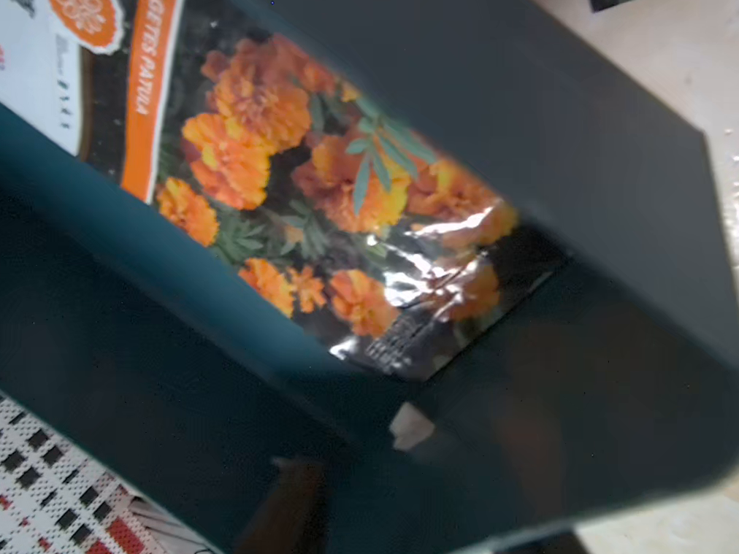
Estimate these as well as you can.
The actual distance between the spot at 181,465 and the spot at 323,133 is close to 141 mm.
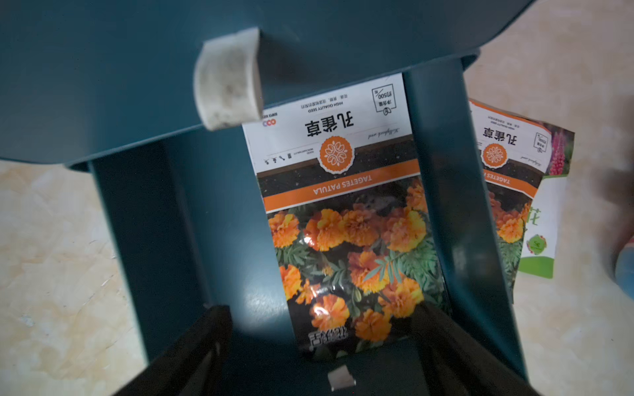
The actual distance between the spot at 509,212 and the spot at 565,256 is close to 77 mm.
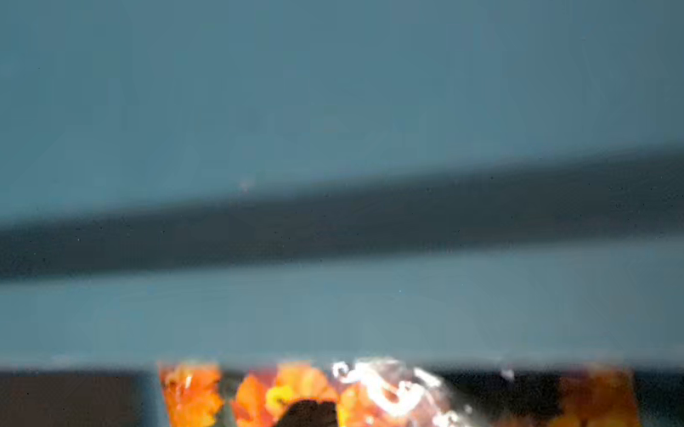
The actual distance between the spot at 47,87 and the spot at 62,77 is close to 3 mm.
